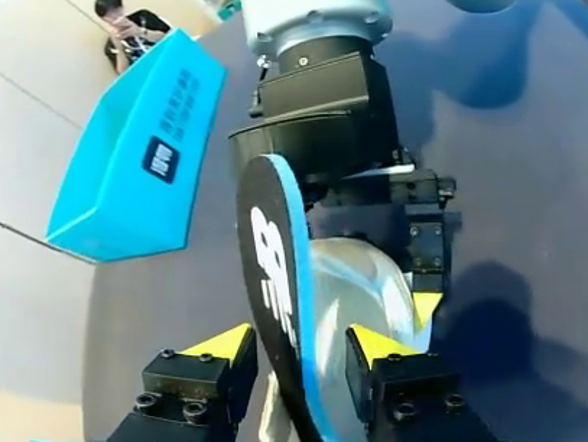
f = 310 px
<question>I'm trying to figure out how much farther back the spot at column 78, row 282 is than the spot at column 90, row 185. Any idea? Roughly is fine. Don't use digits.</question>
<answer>eighty centimetres</answer>
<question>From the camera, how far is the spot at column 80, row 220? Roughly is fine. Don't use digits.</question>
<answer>thirty-two centimetres</answer>
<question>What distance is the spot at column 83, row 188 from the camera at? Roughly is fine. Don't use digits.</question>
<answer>fifty-three centimetres</answer>
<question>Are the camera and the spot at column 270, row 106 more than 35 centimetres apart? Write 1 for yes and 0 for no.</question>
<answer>0</answer>
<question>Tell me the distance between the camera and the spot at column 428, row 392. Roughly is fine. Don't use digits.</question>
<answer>seven centimetres</answer>
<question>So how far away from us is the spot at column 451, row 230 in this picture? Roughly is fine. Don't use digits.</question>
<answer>twenty-three centimetres</answer>
